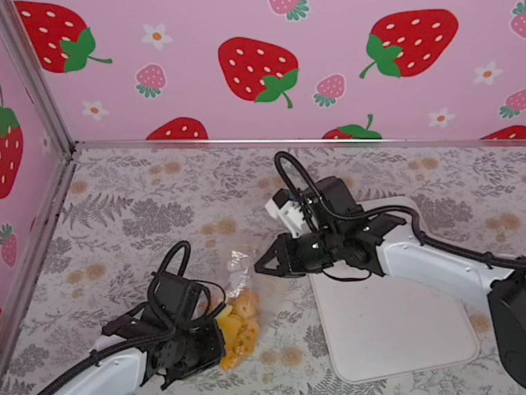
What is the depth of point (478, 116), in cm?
122.3
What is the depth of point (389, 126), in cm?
124.6
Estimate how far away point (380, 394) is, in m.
0.87
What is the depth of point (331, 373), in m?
0.89
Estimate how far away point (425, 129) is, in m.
1.25
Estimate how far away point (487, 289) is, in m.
0.54
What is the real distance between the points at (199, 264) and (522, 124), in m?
0.84
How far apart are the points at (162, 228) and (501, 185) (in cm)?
77.2
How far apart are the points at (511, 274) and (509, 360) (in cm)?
9.1
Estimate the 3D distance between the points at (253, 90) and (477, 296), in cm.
76.1
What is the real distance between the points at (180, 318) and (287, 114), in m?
0.64
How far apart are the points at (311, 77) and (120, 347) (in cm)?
75.6
